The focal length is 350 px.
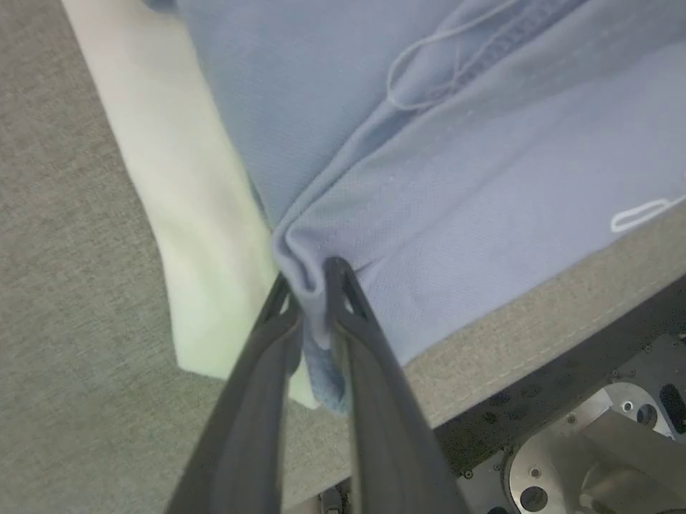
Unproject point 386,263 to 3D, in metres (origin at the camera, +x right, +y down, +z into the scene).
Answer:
(0.014, 0.002, 0.115)

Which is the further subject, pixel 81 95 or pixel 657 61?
pixel 657 61

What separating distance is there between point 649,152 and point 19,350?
226mm

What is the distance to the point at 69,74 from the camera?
9.0cm

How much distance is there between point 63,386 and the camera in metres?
0.104

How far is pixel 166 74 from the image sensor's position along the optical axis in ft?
0.313

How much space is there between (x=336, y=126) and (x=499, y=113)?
0.054m

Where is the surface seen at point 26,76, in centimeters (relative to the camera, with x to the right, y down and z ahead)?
(-9.3, -5.4, 8.8)

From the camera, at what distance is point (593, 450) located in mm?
358

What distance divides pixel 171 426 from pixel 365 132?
118 millimetres

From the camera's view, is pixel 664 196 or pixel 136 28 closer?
pixel 136 28

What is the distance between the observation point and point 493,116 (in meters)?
0.116

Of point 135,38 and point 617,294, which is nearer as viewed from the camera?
point 135,38

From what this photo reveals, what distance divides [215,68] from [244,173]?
0.032m

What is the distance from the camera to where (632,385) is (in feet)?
1.251

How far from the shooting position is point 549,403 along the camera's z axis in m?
0.394

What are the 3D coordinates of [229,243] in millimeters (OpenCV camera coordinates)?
(-36, -5, 107)

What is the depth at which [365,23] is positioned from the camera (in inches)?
4.13

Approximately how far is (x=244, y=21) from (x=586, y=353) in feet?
1.595

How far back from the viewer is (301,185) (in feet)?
0.354

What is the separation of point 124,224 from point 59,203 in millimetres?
20
